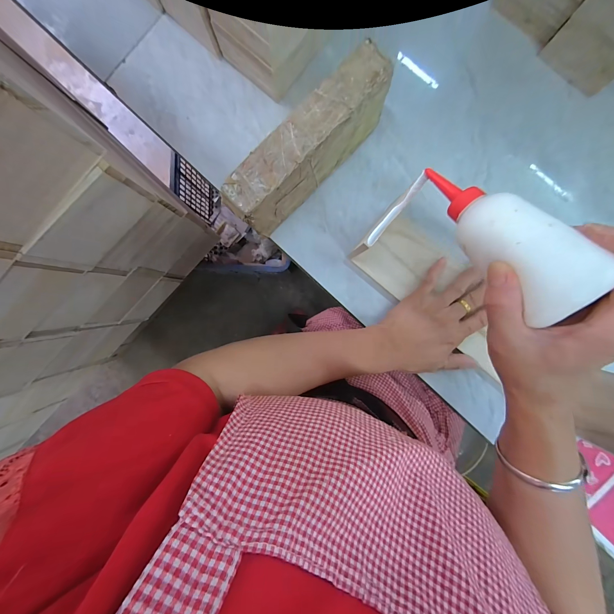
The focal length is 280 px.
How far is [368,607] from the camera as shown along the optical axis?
14.3 cm

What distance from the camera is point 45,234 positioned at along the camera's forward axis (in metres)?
0.26

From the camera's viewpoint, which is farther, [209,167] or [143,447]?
[209,167]

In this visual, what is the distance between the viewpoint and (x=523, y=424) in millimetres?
228

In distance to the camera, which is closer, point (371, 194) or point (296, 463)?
point (296, 463)

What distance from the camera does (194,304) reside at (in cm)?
109.0

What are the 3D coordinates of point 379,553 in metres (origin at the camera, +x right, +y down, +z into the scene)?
(0.042, 0.145, 0.164)

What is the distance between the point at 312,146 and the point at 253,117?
0.16 meters

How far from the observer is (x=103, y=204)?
11.55 inches

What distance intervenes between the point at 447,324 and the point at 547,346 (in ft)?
0.48

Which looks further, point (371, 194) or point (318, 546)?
point (371, 194)

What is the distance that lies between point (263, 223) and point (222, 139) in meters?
0.15

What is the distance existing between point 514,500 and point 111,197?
48.2cm

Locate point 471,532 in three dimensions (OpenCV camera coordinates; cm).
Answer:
(11.0, 15.1, 18.8)

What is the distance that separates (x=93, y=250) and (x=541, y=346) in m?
0.45

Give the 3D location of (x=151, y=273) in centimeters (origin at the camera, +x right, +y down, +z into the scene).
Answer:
(-27.8, -6.1, 50.3)

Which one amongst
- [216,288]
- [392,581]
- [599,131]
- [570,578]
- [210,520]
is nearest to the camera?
[210,520]

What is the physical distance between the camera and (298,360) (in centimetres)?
28.8

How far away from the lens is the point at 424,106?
37.1cm

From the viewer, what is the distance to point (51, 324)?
0.38m

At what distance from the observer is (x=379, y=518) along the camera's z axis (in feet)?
0.58

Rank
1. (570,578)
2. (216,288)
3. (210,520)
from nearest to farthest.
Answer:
(210,520) → (570,578) → (216,288)

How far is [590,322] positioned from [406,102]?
34.2cm
